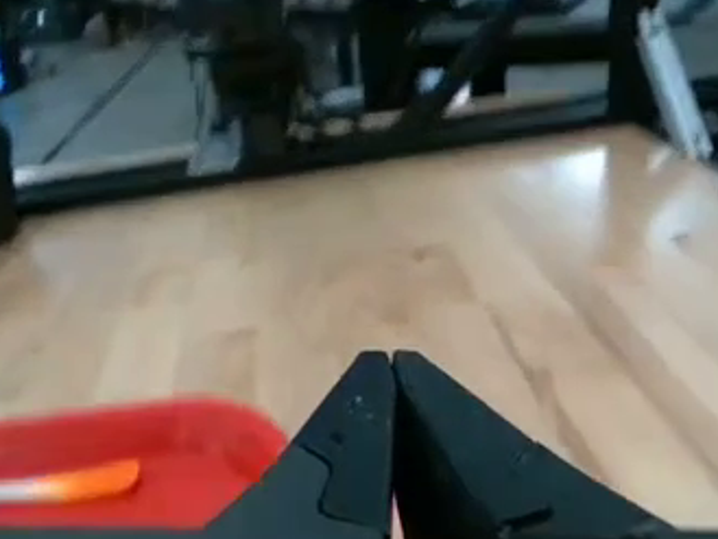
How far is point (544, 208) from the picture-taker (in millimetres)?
561

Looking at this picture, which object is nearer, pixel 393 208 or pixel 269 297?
pixel 269 297

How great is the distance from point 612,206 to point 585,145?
154 millimetres

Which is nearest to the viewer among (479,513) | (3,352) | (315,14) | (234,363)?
(479,513)

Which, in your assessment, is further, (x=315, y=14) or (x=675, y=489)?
(x=315, y=14)

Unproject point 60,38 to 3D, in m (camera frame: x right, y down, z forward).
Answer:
(-2.505, -1.936, 5.742)

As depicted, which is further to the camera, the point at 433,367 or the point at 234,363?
the point at 234,363

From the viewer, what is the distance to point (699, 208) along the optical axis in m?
0.53

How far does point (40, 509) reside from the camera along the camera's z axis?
31.6 centimetres

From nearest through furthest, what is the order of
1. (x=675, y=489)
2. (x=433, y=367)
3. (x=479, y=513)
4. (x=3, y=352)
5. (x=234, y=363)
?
(x=479, y=513)
(x=433, y=367)
(x=675, y=489)
(x=234, y=363)
(x=3, y=352)

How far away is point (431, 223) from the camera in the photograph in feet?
1.84

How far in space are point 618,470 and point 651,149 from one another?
0.43 m

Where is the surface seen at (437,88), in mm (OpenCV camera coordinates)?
(76, -179, 703)

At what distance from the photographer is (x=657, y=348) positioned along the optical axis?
1.245ft

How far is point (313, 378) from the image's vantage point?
0.39m

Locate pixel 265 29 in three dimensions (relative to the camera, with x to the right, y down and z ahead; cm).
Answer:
(-6.6, -16.8, 49.0)

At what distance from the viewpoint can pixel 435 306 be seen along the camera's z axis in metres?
0.44

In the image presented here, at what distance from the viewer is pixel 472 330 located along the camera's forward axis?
16.33 inches

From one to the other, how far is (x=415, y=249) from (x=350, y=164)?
0.22 meters

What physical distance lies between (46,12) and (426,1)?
569.0cm

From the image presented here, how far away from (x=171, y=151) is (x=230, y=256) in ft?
0.94

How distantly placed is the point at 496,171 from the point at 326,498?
2.012 feet

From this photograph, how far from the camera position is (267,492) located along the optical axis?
6.4 centimetres
